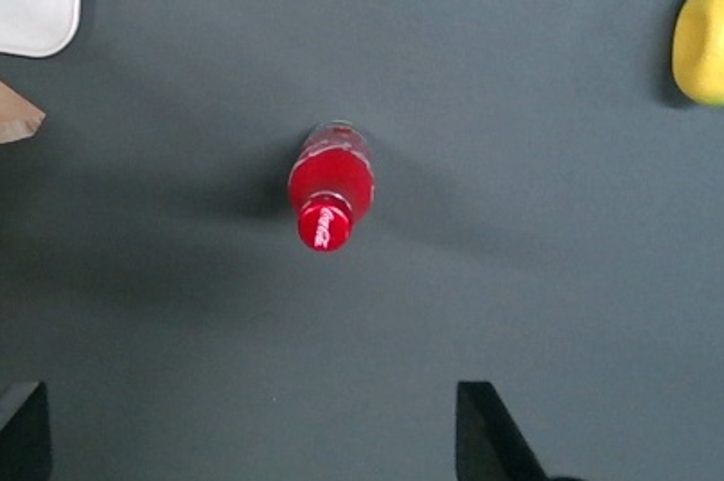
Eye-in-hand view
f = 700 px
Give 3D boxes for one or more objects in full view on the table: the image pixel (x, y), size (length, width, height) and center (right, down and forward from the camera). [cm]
red bottle: [331, 180]; [4.7, 4.1, 19.3]; [-1.8, -4.6, 44.1] cm

